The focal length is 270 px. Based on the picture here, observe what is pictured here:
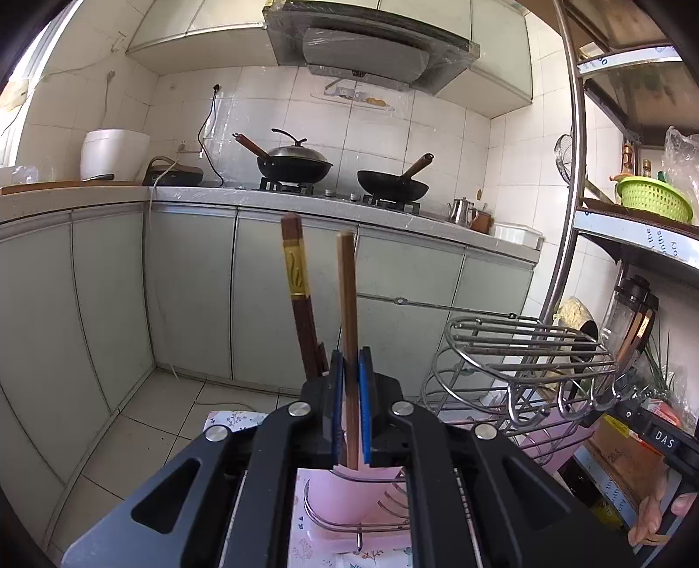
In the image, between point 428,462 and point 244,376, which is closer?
point 428,462

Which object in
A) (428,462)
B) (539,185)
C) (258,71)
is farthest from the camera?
(258,71)

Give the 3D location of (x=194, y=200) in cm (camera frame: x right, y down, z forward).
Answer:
(-49.7, -27.6, 72.2)

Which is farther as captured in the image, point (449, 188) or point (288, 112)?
point (449, 188)

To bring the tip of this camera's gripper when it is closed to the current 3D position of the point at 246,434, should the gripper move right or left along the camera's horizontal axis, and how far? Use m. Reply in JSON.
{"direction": "left", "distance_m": 0.032}

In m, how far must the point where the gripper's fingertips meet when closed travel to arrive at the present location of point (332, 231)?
0.71

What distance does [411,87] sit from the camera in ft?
3.75

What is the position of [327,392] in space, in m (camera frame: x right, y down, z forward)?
(-0.008, 0.037, 0.088)

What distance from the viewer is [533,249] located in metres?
0.90

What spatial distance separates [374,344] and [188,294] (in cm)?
69.0

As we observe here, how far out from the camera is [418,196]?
1.04 m

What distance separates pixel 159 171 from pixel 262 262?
24.09 inches

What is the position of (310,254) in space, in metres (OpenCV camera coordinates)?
(-0.123, -0.102, 0.825)

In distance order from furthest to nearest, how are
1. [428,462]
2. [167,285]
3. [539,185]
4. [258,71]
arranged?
1. [258,71]
2. [539,185]
3. [167,285]
4. [428,462]

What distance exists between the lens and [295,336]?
0.90 meters

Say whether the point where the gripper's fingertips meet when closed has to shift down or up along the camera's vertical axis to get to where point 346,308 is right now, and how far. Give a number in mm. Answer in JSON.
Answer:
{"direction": "up", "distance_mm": 26}

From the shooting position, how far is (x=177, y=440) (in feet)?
2.08

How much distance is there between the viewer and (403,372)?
39.44 inches

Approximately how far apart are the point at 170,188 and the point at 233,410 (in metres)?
0.81

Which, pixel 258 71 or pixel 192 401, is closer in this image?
pixel 192 401

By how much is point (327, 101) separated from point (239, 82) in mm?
512

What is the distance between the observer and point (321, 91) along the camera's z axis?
3.694 ft

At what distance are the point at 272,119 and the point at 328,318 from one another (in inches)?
41.33

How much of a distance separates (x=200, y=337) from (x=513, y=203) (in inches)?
58.57

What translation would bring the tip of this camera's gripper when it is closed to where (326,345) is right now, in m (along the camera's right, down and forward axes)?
(-0.085, 0.170, 0.796)

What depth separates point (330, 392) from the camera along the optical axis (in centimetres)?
8.8

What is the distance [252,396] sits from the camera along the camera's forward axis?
0.96m
